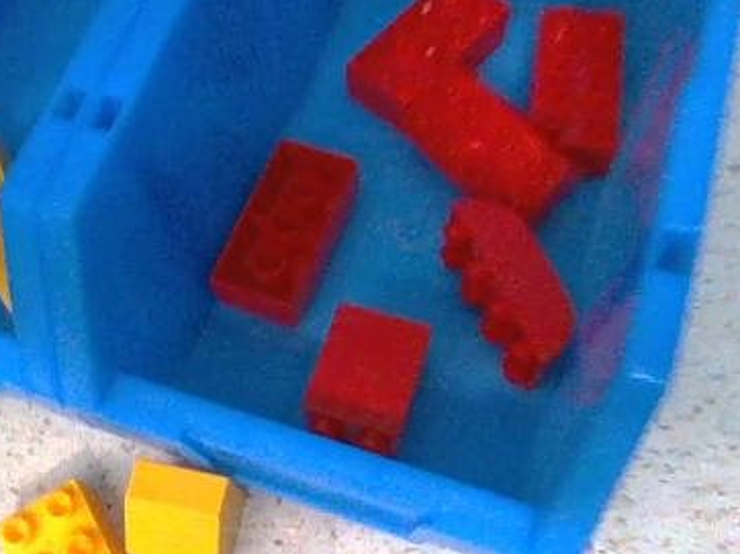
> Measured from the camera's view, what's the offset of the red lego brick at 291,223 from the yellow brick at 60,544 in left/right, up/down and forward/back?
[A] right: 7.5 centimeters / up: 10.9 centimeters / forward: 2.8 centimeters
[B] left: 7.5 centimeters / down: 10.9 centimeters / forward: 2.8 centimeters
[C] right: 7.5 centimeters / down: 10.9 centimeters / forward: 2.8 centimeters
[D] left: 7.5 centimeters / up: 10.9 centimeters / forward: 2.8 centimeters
A
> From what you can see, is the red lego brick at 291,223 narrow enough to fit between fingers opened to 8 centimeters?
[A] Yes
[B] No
A
